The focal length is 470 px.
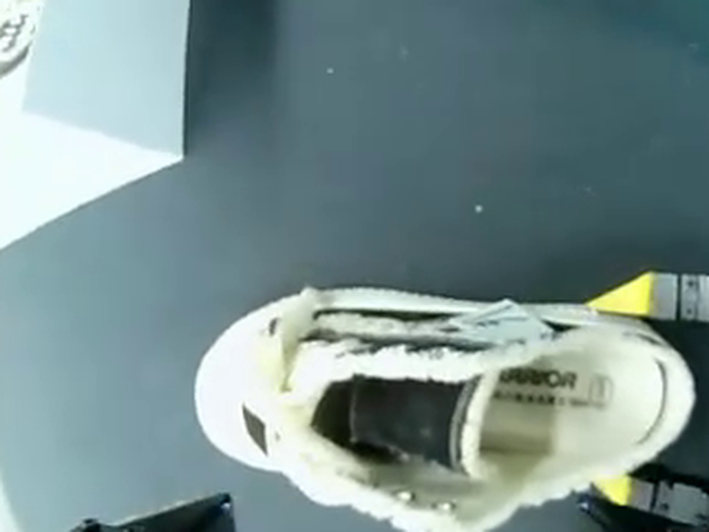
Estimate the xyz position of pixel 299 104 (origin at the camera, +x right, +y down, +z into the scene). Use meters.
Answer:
(-0.037, -0.104, 0.287)

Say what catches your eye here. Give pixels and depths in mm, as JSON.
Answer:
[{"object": "shoe", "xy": [445, 411], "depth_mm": 180}]

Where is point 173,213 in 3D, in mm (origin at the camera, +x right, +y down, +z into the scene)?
(-129, -41, 316)

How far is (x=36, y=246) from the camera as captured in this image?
0.376 metres

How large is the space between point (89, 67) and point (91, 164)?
2.90 inches

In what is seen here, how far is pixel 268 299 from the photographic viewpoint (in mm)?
288

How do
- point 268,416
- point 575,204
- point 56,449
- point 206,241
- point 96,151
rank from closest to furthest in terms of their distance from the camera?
point 268,416 < point 575,204 < point 96,151 < point 206,241 < point 56,449

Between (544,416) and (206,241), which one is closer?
(544,416)

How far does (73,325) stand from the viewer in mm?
353

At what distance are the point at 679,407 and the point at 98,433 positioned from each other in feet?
1.381

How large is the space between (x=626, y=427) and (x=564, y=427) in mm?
32

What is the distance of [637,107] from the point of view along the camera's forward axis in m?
0.222

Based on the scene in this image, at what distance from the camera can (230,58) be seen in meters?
0.308

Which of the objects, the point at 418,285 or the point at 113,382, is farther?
the point at 113,382

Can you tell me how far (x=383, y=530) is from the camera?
0.848 feet

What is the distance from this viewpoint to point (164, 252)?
12.50 inches

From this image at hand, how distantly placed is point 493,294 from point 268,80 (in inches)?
7.95

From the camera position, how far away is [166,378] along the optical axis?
12.40 inches
